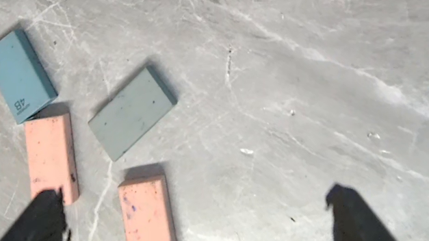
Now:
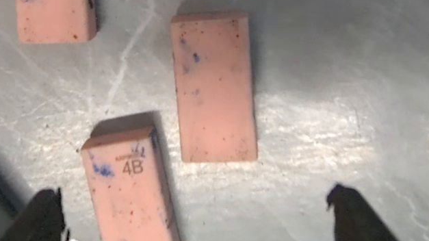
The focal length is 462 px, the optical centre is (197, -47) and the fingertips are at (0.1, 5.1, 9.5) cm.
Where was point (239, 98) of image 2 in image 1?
[161, 233]
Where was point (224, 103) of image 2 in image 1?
[153, 237]
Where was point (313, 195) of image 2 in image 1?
out of view
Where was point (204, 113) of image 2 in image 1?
out of view
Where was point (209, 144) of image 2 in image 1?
out of view
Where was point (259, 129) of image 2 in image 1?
out of view
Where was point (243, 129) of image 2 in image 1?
out of view
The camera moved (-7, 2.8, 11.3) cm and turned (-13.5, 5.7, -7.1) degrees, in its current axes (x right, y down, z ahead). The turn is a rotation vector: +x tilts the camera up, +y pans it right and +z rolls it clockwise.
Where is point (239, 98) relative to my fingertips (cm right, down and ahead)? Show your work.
Match in image 1: (161, 233)
Lens distortion: small
Corrected for the turn = (161, 233) rotated by (13.5, -5.7, 7.1) degrees = (95, 95)
Disparity in x = 95 - 239 = -144 px
Pixels from centre = 95 - 197 = -102 px
Depth = (focal length * move right - pixels from centre * move ahead) / disparity = (462 * (-7) - (-102) * 11.3) / (-144) = (-3234 - (-1152.6)) / (-144) = -2081.4 / (-144) = 14.5 cm
Right of the camera: about 1.3 cm
Down from the camera: about 4.2 cm
Offset = (right, down, depth) - fingertips = (1.3, 4.2, 14.5) - (0.1, 5.1, 9.5) = (1.2, -0.9, 5.0) cm
Would the fingertips close on that exact spot? no
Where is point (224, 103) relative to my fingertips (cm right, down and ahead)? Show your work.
Match in image 1: (153, 237)
Lens distortion: small
Corrected for the turn = (153, 237) rotated by (13.5, -5.7, 7.1) degrees = (87, 98)
Disparity in x = 87 - 224 = -137 px
Pixels from centre = 87 - 197 = -110 px
Depth = (focal length * move right - pixels from centre * move ahead) / disparity = (462 * (-7) - (-110) * 11.3) / (-137) = (-3234 - (-1243)) / (-137) = -1991 / (-137) = 14.5 cm
Right of the camera: about 0.8 cm
Down from the camera: about 4.4 cm
Offset = (right, down, depth) - fingertips = (0.8, 4.4, 14.5) - (0.1, 5.1, 9.5) = (0.7, -0.7, 5.0) cm
Would the fingertips close on that exact spot? no
